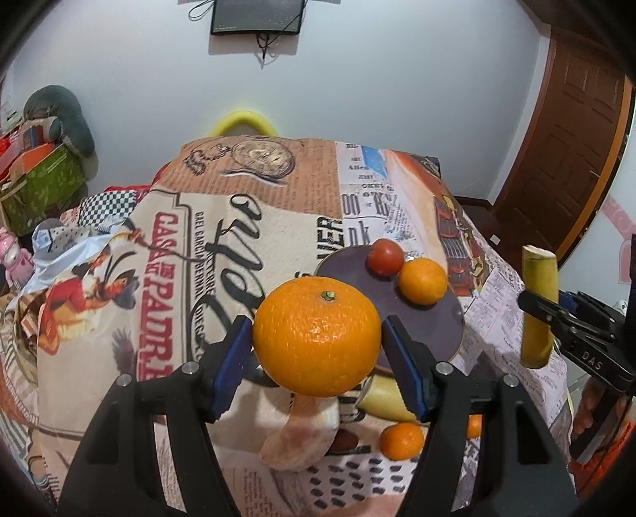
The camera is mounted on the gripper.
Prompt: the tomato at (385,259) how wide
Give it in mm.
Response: ~45 mm

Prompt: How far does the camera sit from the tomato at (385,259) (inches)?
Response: ~11.6 in

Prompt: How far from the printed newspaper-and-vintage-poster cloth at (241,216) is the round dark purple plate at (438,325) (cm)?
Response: ~29.4 cm

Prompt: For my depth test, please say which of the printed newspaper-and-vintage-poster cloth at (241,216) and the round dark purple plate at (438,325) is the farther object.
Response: the printed newspaper-and-vintage-poster cloth

